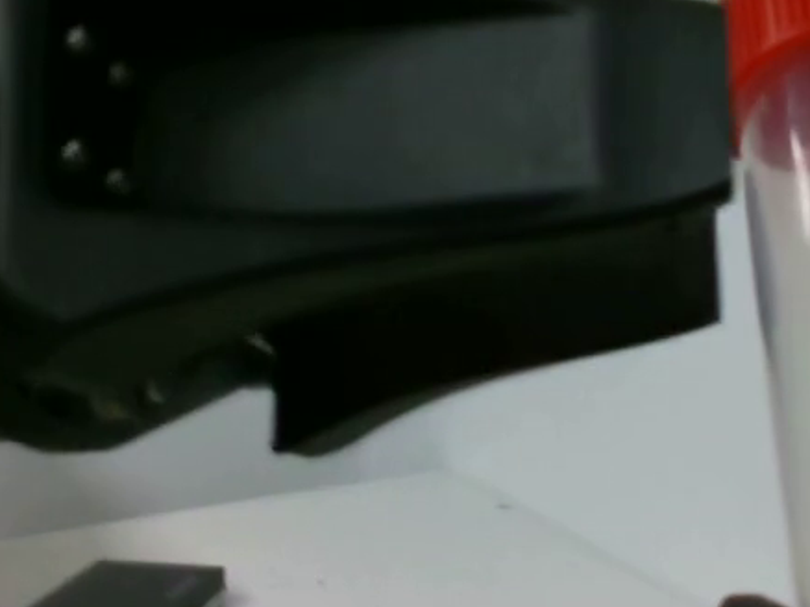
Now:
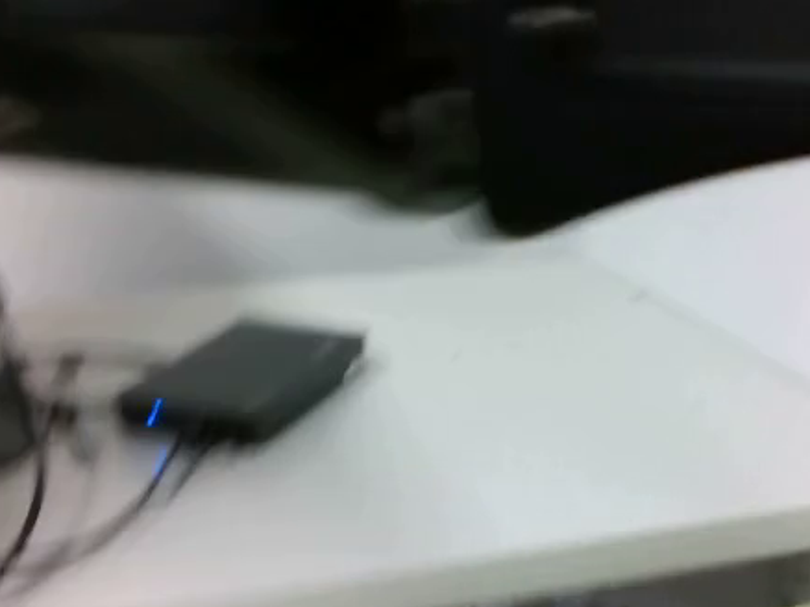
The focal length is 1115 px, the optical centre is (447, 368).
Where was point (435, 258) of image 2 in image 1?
[307, 480]
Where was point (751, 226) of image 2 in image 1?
[600, 437]
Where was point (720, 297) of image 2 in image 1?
[580, 506]
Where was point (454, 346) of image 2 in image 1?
[319, 574]
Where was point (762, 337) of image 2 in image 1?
[622, 544]
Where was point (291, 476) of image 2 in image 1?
out of view
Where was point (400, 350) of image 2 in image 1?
[264, 583]
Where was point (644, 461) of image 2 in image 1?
out of view
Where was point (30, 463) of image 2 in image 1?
out of view
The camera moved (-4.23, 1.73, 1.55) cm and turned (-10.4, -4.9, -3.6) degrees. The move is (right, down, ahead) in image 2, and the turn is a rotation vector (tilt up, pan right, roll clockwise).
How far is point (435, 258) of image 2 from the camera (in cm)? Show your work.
Same point in image 1: (307, 480)
Lens distortion: small
Without the rotation = (307, 480) rotated by (10.4, 4.9, 3.6) degrees = (403, 271)
Parallax in x = 403 − 435 = -32 px
Pixels from centre = 403 − 447 = -44 px
Depth = (focal length × move right − pixels from centre × move ahead) ÷ parallax = (1115 × (-4.23) − (-44) × 1.55) ÷ (-32) = (-4716.45 − (-68.2)) ÷ (-32) = -4648.25 ÷ (-32) = 145.3 cm
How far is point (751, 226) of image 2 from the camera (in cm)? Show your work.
Same point in image 1: (600, 437)
Lens distortion: small
Without the rotation = (600, 437) rotated by (10.4, 4.9, 3.6) degrees = (701, 246)
Parallax in x = 701 − 751 = -50 px
Pixels from centre = 701 − 447 = 254 px
Depth = (focal length × move right − pixels from centre × move ahead) ÷ parallax = (1115 × (-4.23) − 254 × 1.55) ÷ (-50) = (-4716.45 − 393.7) ÷ (-50) = -5110.15 ÷ (-50) = 102.2 cm
